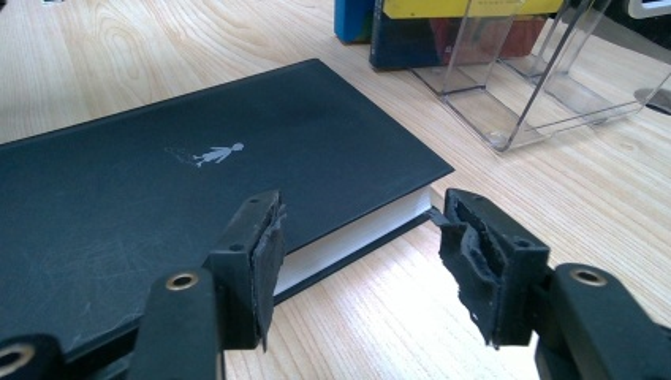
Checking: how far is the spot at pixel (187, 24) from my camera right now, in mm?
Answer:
About 388 millimeters from the camera.
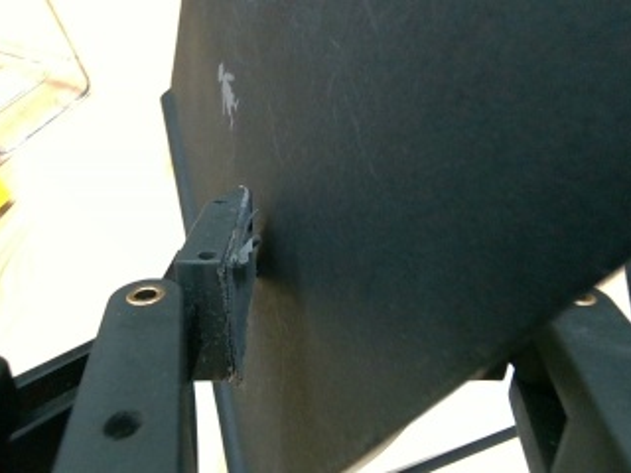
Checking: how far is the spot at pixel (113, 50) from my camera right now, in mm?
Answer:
About 335 millimeters from the camera.
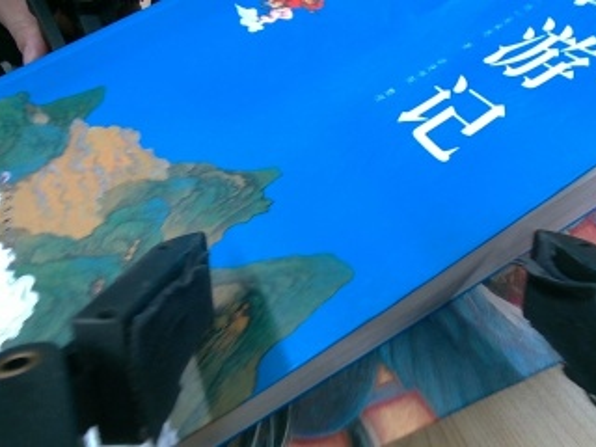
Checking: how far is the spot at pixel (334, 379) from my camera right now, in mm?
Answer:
About 98 millimeters from the camera.
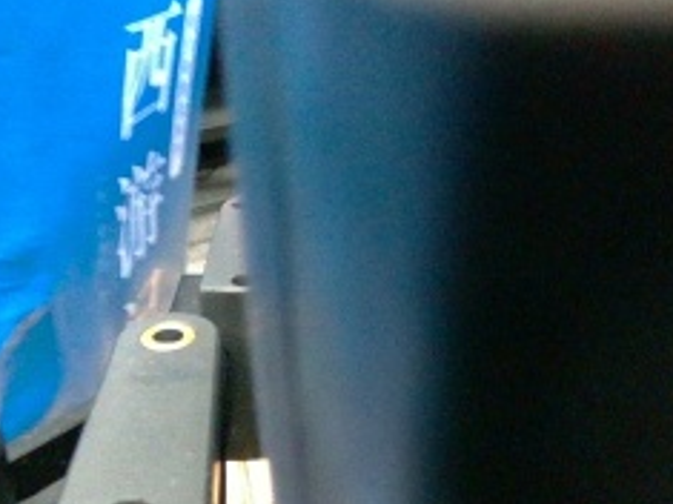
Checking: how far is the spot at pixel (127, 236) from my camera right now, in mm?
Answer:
About 138 millimeters from the camera.
